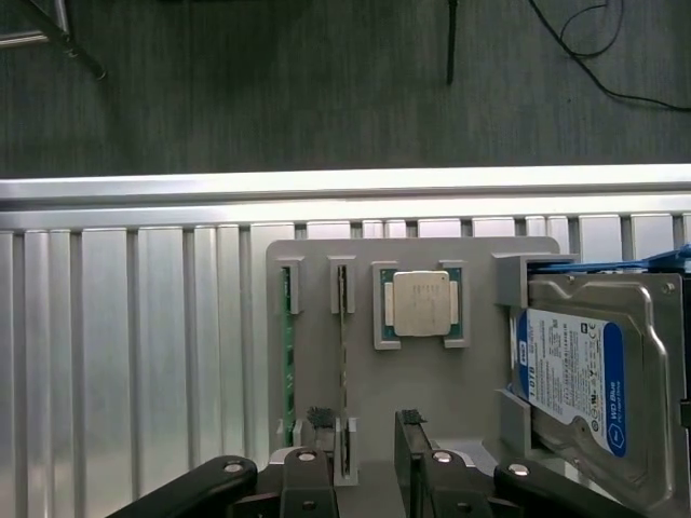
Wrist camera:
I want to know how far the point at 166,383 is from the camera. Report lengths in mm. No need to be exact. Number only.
298

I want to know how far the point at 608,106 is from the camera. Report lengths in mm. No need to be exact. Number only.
1207

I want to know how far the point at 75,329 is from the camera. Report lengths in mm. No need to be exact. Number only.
298

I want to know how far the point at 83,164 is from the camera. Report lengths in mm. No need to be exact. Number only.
1131

